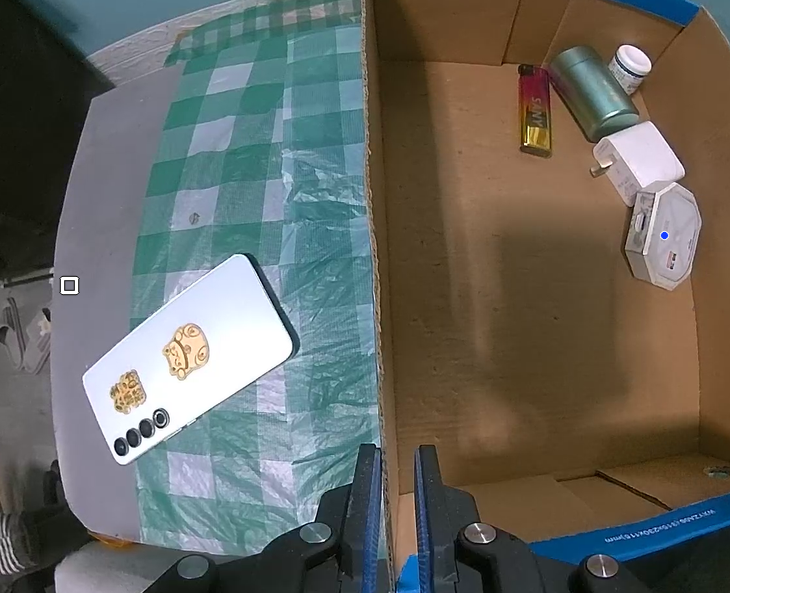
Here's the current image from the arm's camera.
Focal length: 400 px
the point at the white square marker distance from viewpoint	10.1 in
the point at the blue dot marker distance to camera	7.7 in
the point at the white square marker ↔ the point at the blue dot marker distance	16.8 in
